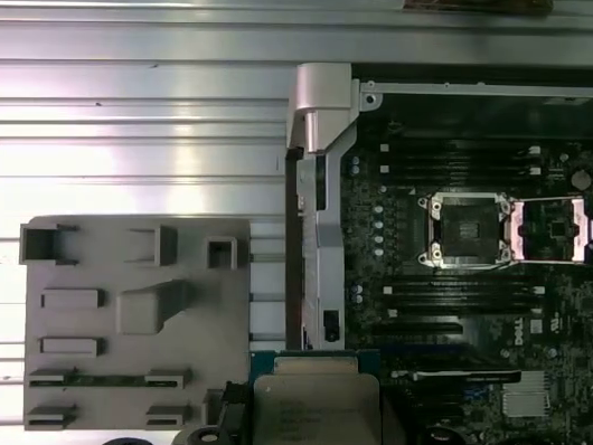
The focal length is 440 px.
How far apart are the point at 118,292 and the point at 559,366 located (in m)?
0.444

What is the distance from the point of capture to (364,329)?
428 mm

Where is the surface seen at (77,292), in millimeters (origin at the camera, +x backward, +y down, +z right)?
(-416, 67, -209)

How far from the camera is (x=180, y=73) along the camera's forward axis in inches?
17.84

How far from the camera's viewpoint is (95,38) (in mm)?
451

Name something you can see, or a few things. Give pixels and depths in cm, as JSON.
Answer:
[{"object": "case wall", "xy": [319, 217], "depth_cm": 29.6}, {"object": "socket", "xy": [469, 229], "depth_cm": 43.7}, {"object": "counter", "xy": [102, 106], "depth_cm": 44.7}, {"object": "board", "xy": [403, 318], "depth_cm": 42.9}, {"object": "cpu", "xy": [316, 431], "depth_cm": 14.1}, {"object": "grey plastic fixture plate", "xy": [135, 315], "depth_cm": 29.4}]

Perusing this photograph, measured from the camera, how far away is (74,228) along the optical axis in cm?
42.8

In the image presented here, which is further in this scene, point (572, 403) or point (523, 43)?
point (523, 43)

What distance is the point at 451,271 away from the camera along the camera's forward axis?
0.435 metres

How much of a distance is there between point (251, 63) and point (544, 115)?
27.8cm

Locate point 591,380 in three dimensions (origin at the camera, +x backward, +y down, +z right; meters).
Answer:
(-0.437, 0.158, 0.295)

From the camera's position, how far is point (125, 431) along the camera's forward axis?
1.387ft

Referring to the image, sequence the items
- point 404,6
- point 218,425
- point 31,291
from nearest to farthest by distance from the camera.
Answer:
point 218,425
point 31,291
point 404,6

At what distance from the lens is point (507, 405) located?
1.399ft

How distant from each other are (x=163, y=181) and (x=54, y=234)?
119 mm

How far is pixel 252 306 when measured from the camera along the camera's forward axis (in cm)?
44.2

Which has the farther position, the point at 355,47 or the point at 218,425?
the point at 355,47

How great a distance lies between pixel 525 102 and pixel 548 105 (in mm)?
33
